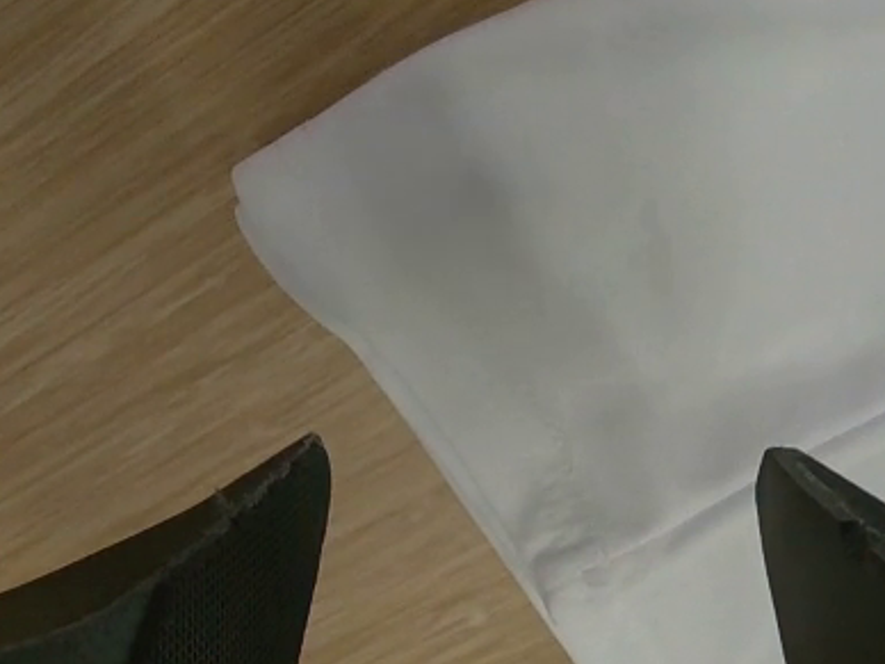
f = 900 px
How far laterally do the gripper fingers have to travel to be aligned with the white t-shirt at column 865, row 142? Reply in plain English.
Answer:
From here, 2.4 inches right.
How far must the jaws travel forward to reach the level of the white t-shirt at column 865, row 142? Reply in plain English.
Answer:
I'd say 2.4 inches.
